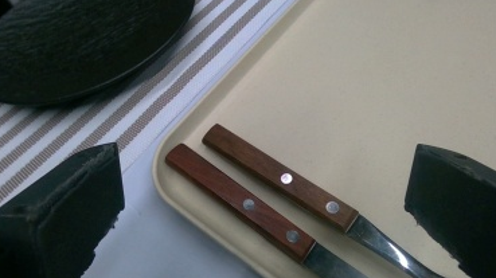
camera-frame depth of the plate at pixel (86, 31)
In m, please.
0.283 meters.

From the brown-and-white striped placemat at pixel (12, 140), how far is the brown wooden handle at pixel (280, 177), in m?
0.211 meters.

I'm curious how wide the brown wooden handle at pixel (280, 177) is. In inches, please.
0.5 inches.

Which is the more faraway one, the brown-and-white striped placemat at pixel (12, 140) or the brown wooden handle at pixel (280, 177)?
The brown-and-white striped placemat.

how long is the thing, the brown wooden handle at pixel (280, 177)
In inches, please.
3.7 inches.

